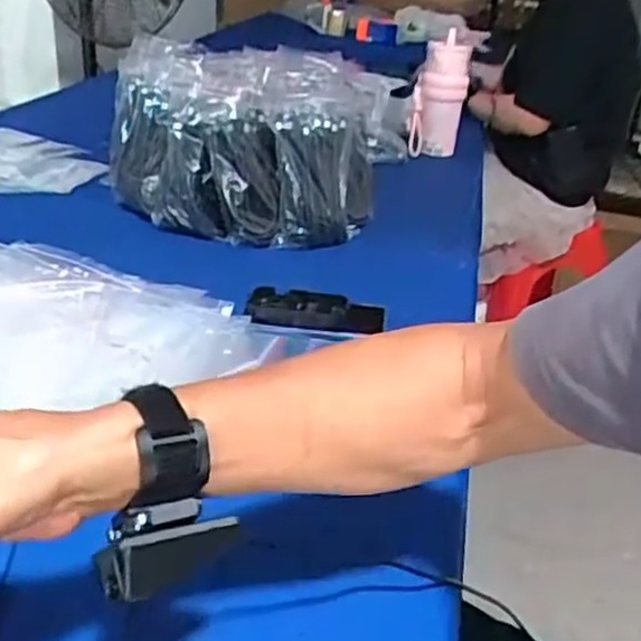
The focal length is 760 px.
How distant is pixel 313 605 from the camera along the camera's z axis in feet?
1.735

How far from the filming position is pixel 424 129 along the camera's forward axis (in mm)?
1662

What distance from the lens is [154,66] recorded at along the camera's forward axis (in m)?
1.215

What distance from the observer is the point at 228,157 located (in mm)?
1039

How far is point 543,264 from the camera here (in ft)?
7.138

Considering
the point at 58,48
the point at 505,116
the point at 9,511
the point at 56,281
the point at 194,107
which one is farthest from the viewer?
the point at 58,48

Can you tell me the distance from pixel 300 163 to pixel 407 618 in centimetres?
64.9

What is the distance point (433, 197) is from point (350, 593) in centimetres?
130.1

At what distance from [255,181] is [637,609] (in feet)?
3.910

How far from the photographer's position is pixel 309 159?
40.56 inches

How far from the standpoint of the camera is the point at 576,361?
0.363m

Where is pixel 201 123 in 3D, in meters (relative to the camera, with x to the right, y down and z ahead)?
(-0.162, -0.268, 1.032)

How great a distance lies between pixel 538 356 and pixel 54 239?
2.989 ft

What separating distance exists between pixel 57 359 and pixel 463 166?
1247 mm

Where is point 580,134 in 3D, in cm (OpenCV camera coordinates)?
(71.1, -50.9, 206.7)

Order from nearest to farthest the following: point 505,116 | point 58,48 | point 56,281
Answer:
point 56,281 → point 505,116 → point 58,48

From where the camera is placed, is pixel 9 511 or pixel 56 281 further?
pixel 56 281

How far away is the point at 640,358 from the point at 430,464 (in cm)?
14.1

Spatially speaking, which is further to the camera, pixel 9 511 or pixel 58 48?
pixel 58 48

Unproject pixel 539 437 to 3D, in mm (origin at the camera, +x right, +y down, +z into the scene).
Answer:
(125, 67, 430)

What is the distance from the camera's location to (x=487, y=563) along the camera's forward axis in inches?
62.44

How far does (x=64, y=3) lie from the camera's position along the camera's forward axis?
2.071m

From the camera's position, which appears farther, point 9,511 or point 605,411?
point 605,411
